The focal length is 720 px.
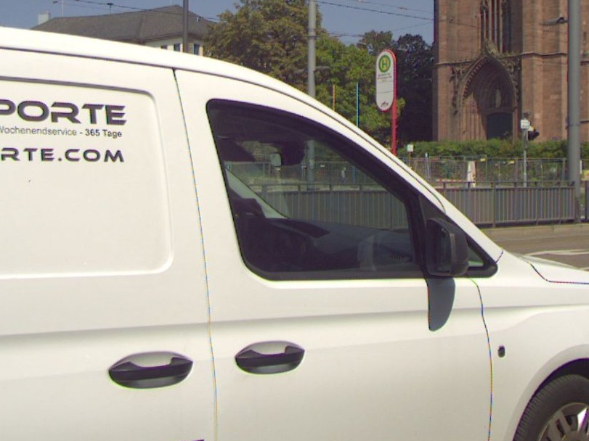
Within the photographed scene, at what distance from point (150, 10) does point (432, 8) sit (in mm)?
78156

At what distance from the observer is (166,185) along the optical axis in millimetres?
1902

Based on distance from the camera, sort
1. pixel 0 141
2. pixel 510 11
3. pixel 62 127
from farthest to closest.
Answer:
pixel 510 11 > pixel 62 127 > pixel 0 141

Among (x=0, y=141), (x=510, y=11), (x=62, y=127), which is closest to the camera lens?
(x=0, y=141)

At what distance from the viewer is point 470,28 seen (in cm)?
7323

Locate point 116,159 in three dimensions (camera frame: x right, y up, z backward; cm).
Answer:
(-48, 16, -186)

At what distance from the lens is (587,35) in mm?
73122

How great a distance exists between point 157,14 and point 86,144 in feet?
1.35

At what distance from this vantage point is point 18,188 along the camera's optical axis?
5.35ft

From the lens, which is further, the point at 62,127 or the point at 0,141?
the point at 62,127

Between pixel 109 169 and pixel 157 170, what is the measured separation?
138 millimetres

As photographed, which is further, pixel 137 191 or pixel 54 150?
pixel 137 191

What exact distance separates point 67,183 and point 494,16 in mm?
75075

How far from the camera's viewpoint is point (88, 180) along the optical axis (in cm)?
176

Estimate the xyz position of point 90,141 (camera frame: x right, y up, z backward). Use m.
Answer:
(-0.53, 0.20, -1.82)

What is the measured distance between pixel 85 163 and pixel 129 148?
0.59ft

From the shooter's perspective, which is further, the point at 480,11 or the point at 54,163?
the point at 480,11

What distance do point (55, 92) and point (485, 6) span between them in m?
76.0

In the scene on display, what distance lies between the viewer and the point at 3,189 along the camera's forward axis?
1.72 metres

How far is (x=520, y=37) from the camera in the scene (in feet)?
223

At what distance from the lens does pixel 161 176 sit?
1.91 metres

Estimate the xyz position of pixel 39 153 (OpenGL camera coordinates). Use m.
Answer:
(-0.63, 0.16, -1.71)

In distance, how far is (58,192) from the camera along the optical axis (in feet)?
5.53
